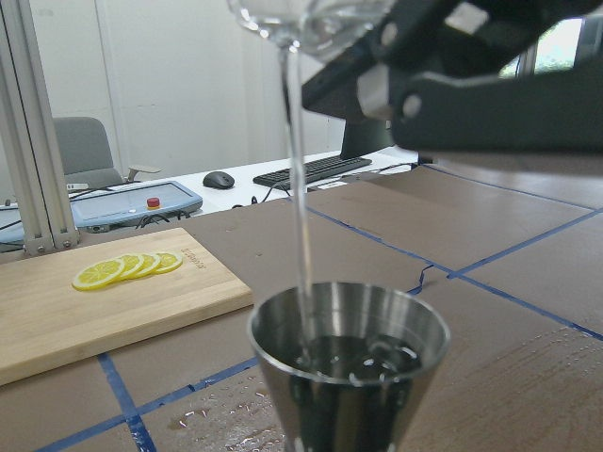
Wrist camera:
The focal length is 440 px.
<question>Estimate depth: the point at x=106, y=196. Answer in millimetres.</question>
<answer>1123 millimetres</answer>
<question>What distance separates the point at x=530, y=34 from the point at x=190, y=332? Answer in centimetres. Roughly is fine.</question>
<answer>39 centimetres</answer>
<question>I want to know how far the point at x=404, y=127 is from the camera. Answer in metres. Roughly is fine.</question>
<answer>0.10 metres</answer>
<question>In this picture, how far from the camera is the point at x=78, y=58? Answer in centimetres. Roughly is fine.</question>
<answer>222 centimetres</answer>
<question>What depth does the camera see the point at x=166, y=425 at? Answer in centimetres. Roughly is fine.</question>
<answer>33 centimetres</answer>
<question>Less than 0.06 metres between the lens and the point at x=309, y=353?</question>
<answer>nope</answer>
